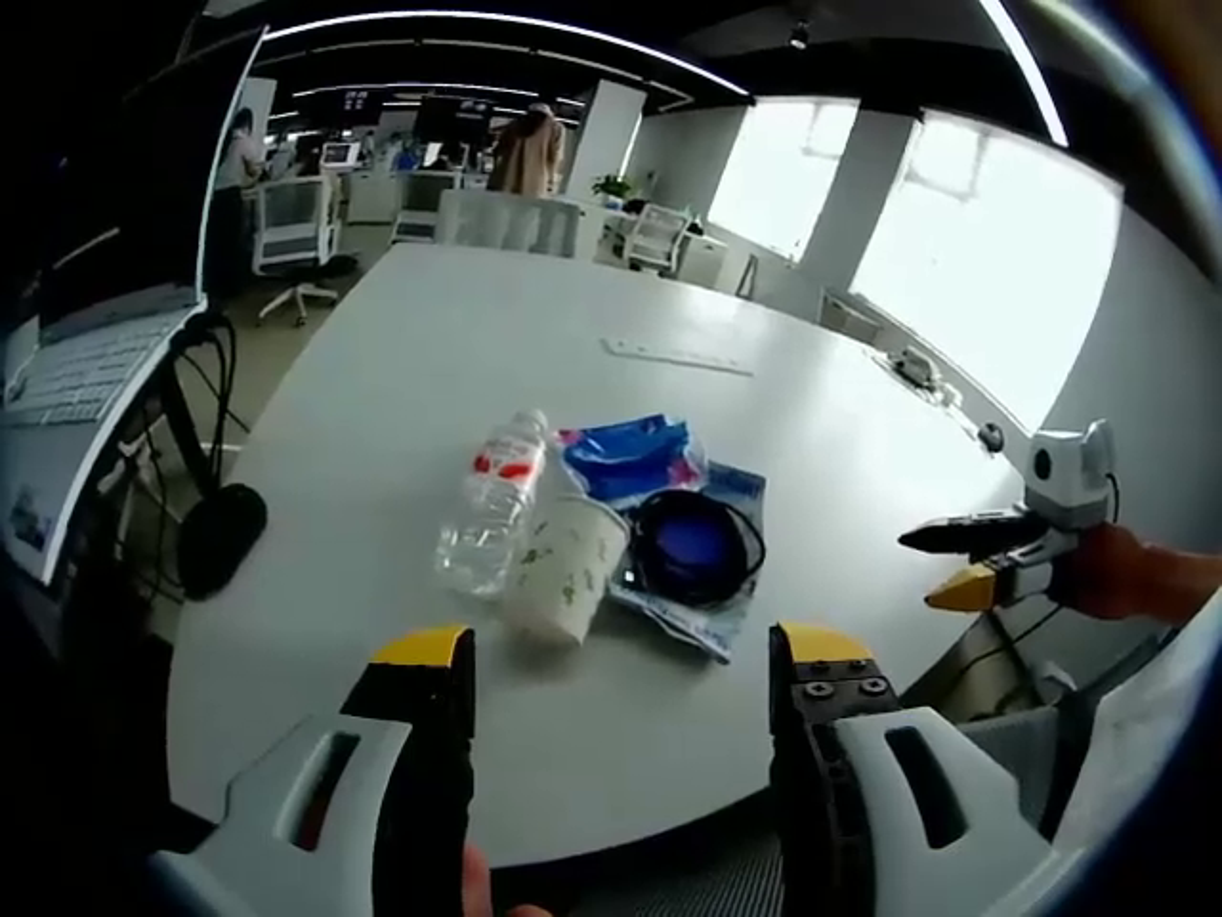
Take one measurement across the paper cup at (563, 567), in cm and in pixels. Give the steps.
Physical size ≈ 4.9 cm
Edges: (525, 550), (604, 586)
Size in the image = √((604 - 525)² + (586 - 550)²) = 87 px
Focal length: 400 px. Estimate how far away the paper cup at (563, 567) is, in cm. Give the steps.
Distance from the camera = focal length × physical size / size in the image = 400 × 4.9 / 87 = 22.5 cm
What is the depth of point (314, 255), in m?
1.56
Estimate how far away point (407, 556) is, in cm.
24.6
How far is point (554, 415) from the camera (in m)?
0.43
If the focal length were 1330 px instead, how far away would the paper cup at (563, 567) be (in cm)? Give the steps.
Distance from the camera = focal length × physical size / size in the image = 1330 × 4.9 / 87 = 74.9 cm
